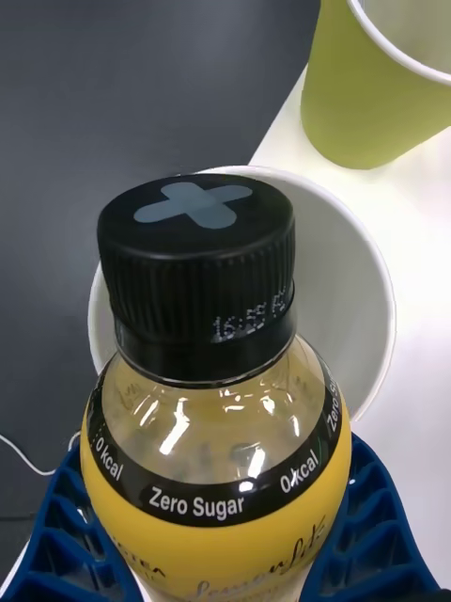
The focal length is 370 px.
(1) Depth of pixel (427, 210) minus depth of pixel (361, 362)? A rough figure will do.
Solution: about 8 inches
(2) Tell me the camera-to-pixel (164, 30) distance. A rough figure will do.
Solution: about 30 inches
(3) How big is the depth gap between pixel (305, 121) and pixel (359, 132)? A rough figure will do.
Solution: about 3 inches
